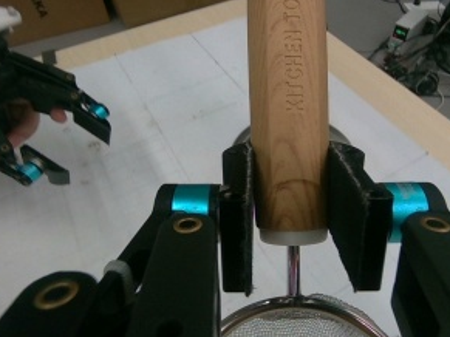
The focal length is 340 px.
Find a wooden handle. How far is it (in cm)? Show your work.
Position in the image: (288, 68)
Edges: (251, 109), (327, 107)
Span in the image = √((327 − 251)² + (109 − 107)²) = 76 px
True span ≈ 2.3 cm
Distance = focal length × true span ÷ span in the image = 340 × 2.3 ÷ 76 = 10.3 cm
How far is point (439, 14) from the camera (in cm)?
171.1
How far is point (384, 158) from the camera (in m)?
0.391
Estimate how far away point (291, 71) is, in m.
0.098
